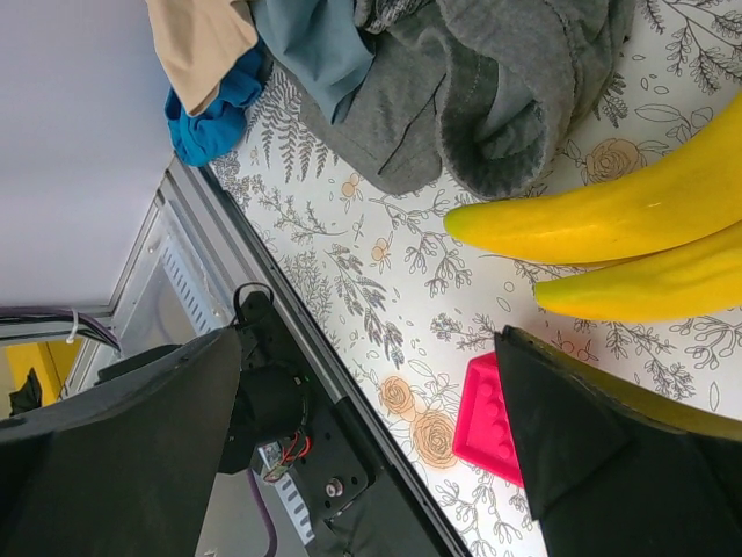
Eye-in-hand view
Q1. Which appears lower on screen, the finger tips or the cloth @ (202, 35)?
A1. In the image, the finger tips appear lower than the cloth @ (202, 35).

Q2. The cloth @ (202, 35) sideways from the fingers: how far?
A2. 0.124 meters to the left, approximately.

